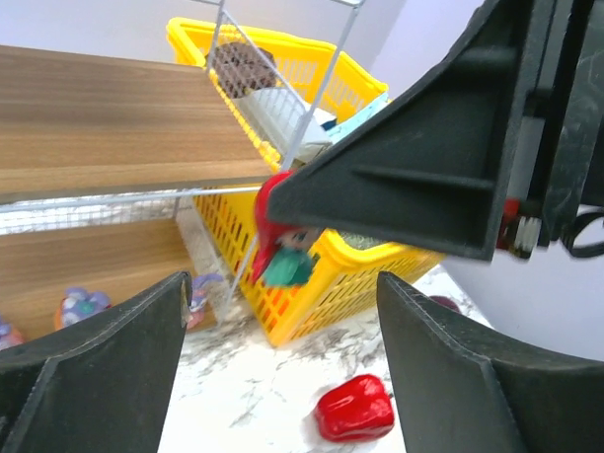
Input: the depth at point <556, 120>? Roughly is fine.
Output: 12 centimeters
Input: the depth at point <413, 180>? Roughly is fine.
Output: 13 centimeters
Input: the depth at point <28, 296>? Roughly is fine.
Output: 43 centimeters
Input: the depth at point <543, 345>? Roughly is fine.
Output: 68 centimeters
Input: the depth at point <335, 9>? Roughly is fine.
Output: 74 centimeters
